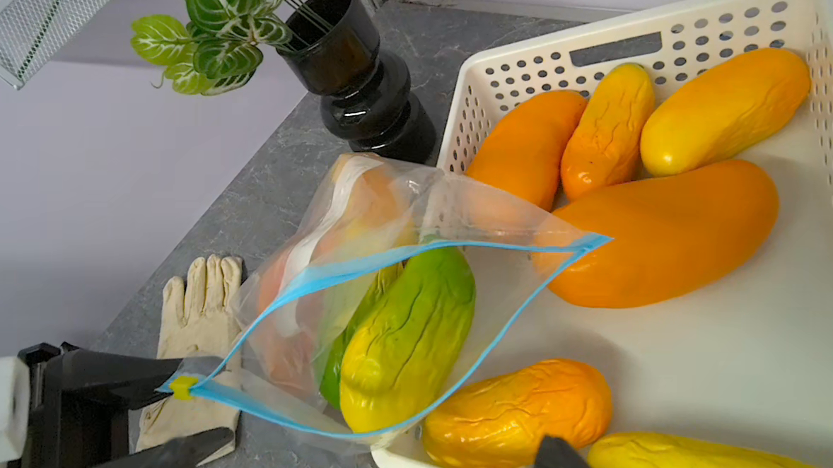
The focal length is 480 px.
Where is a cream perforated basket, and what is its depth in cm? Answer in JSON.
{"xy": [792, 359], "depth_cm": 27.0}
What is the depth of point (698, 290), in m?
0.313
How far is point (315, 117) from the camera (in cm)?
69.1
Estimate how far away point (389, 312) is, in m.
0.303
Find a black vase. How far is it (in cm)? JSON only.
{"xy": [373, 112], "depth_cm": 46.6}
